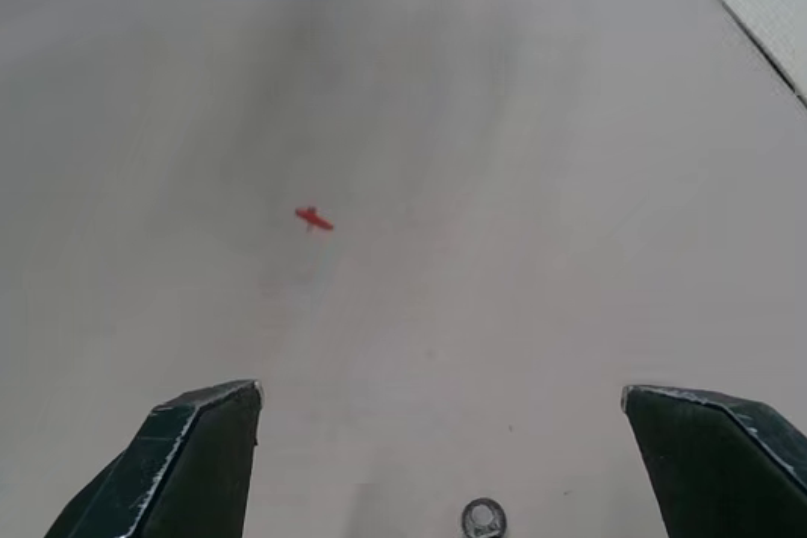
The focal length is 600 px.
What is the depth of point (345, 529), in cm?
16.2
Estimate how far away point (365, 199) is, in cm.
21.9
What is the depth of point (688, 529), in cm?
8.5
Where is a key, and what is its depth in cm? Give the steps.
Location: (483, 523)
Edges: (462, 527), (506, 527)
Size in the image = 506 - 462 = 44 px
Physical size: about 1.2 cm
Depth = focal length * physical size / size in the image = 600 * 1.2 / 44 = 16.4 cm
